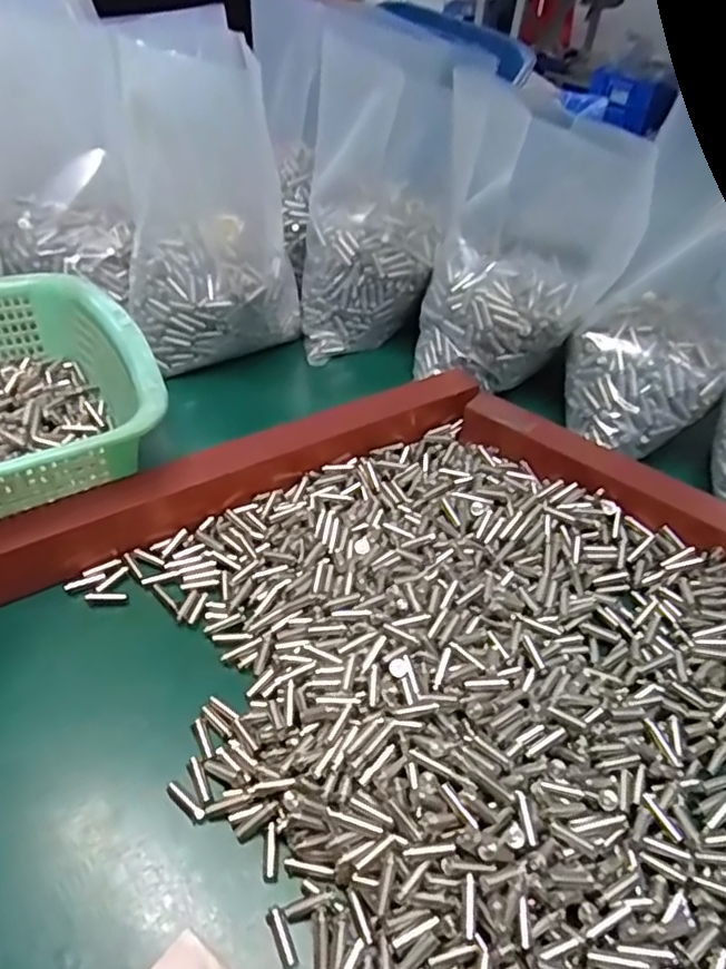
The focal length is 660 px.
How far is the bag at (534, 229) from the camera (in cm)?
47.6
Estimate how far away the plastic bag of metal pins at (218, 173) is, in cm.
49.0
